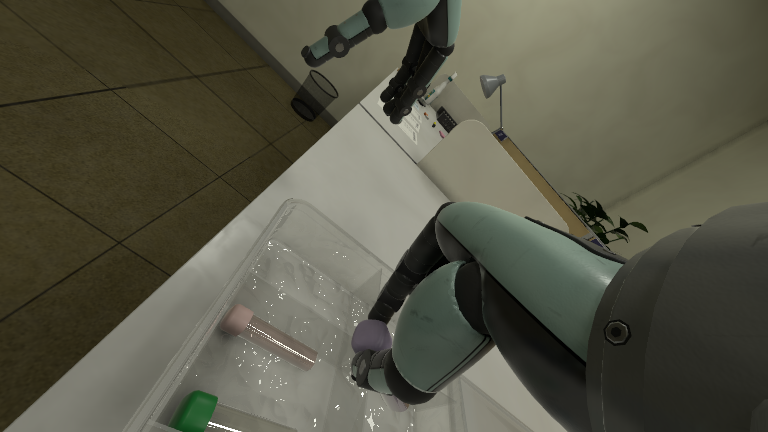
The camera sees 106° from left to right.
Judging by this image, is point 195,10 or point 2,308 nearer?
point 2,308

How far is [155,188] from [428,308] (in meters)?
1.281

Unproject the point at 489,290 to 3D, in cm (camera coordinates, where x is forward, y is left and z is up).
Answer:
(7.6, -2.8, -2.0)

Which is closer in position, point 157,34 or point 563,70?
point 157,34

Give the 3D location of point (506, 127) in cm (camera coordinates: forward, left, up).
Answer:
(233.7, -99.2, 71.7)

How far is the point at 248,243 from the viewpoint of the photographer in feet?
0.947

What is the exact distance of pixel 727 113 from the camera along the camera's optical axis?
210.3 centimetres

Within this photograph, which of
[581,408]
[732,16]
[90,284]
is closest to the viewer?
[581,408]

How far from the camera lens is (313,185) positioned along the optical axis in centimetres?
43.1

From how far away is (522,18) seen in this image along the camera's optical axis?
6.447ft

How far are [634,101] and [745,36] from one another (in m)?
0.643

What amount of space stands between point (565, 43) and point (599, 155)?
0.934 m

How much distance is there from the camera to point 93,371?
164mm

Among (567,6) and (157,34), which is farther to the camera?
(567,6)

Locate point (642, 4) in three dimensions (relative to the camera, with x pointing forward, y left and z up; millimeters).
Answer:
(1854, -1661, 1359)

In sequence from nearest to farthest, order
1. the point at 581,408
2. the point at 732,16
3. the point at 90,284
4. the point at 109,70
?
the point at 581,408 → the point at 90,284 → the point at 109,70 → the point at 732,16

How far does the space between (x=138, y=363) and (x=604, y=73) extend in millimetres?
2795

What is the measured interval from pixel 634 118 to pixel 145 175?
305.4 centimetres

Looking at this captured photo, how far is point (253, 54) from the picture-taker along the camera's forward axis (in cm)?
221.9

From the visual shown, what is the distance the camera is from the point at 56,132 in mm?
916

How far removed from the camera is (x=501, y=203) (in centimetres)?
95.6

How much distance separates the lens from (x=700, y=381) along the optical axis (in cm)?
3.2

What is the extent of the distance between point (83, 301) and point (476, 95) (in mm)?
2411
